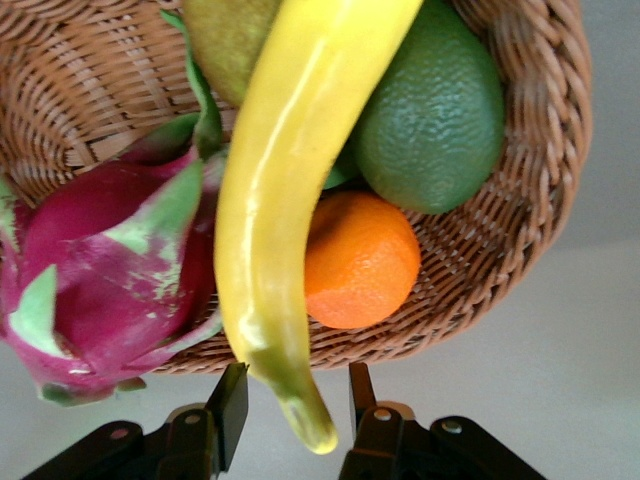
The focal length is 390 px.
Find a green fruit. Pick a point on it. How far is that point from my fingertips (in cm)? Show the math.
Where the fingertips would meet: pixel (297, 382), depth ≈ 16.4 cm
Green fruit: pixel (427, 134), depth ≈ 14.0 cm
Ahead = object depth - fingertip depth = 14.0 - 16.4 = -2.4 cm
Right of the fingertips ≈ 4.9 cm
Down from the fingertips ≈ -9.9 cm
Straight-line distance = √(ahead² + right² + down²) = √((-2.4)² + 4.9² + (-9.9)²) = 11.3 cm
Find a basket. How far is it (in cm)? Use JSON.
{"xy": [92, 69], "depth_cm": 20.8}
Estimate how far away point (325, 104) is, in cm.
11.2
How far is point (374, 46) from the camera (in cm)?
11.0
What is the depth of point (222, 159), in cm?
17.9
